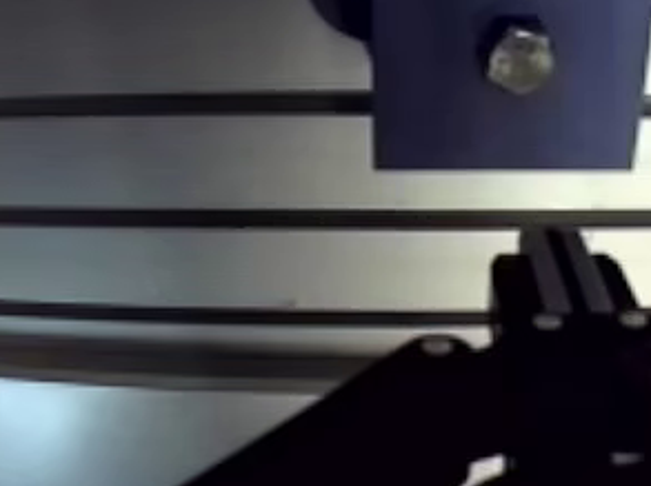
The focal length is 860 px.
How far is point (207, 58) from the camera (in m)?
0.296
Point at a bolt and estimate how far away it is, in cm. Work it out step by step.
Pixel: (521, 58)
Opposite edges: (508, 89), (537, 31)
Size in pixels = √((537 - 508)² + (89 - 31)²) = 65 px
Actual size ≈ 1.7 cm
Depth = focal length × actual size / size in pixels = 860 × 1.7 / 65 = 22.5 cm
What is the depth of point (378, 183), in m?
0.322
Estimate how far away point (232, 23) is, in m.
0.289
